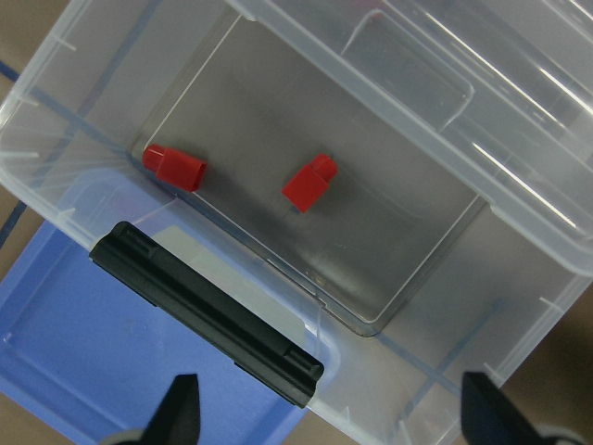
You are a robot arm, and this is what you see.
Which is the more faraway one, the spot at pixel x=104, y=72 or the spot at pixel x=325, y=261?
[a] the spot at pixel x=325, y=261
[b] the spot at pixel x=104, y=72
[a] the spot at pixel x=325, y=261
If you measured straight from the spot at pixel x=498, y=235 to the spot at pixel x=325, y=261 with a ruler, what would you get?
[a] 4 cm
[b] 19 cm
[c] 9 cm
[b] 19 cm
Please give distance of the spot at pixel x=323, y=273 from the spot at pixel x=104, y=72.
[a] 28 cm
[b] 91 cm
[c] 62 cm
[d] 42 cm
[a] 28 cm
